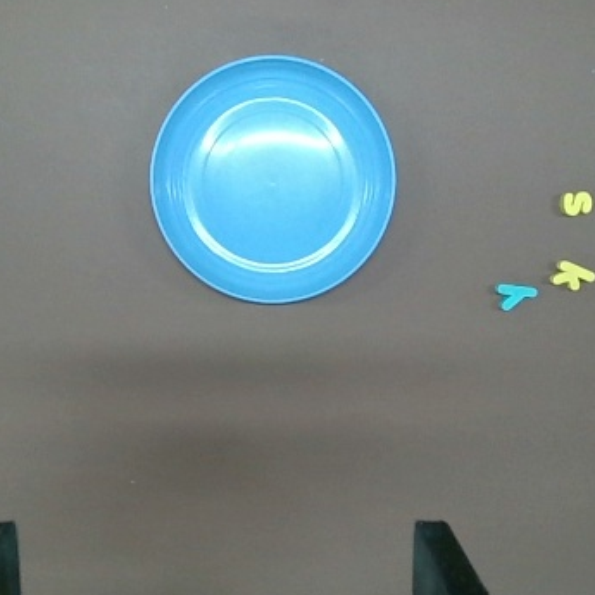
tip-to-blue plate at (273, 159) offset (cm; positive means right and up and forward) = [+2.0, +13.0, +40.1]
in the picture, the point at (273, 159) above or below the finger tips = above
